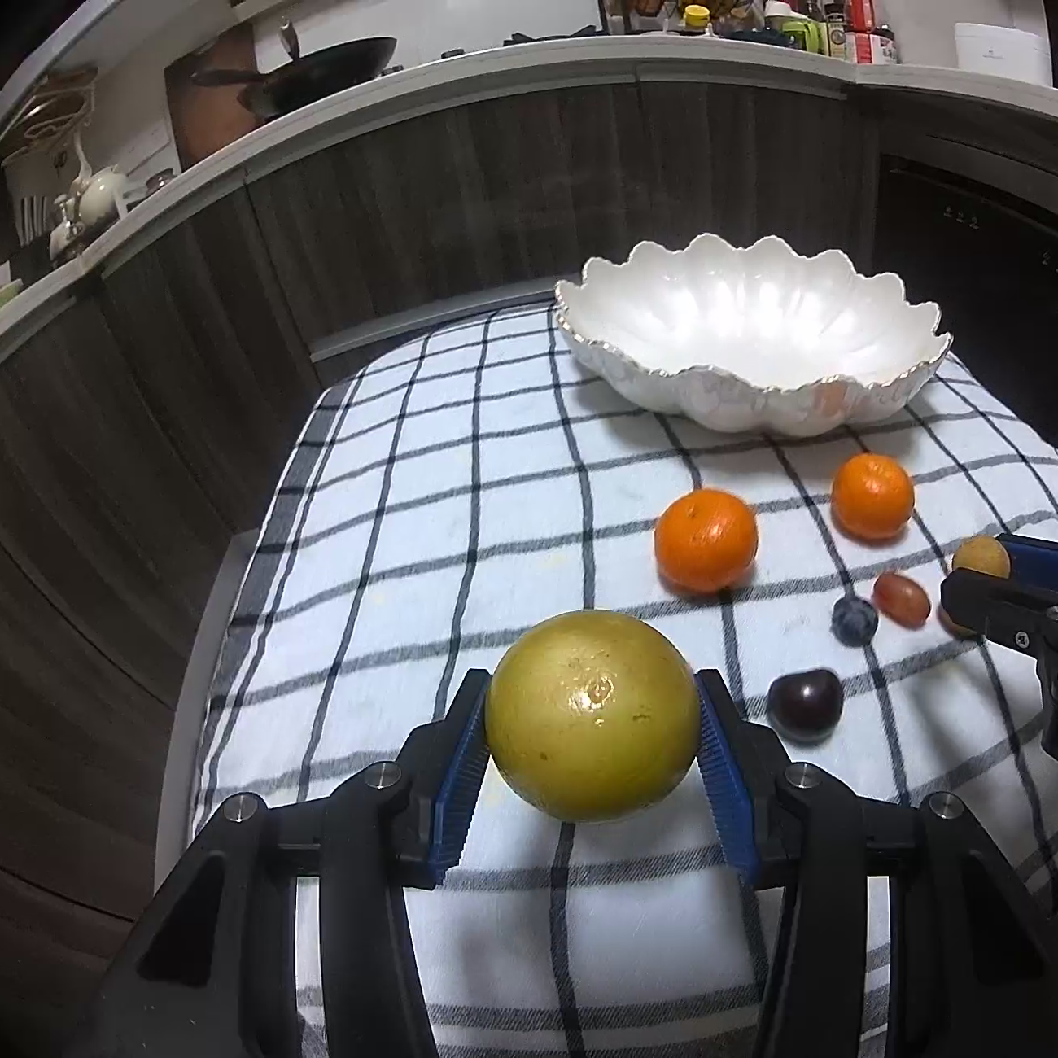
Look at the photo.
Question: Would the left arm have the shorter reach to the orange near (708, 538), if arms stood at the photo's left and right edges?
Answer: No.

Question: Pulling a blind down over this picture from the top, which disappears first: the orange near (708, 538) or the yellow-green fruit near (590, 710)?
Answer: The orange.

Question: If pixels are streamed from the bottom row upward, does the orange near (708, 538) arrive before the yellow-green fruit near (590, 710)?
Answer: No.

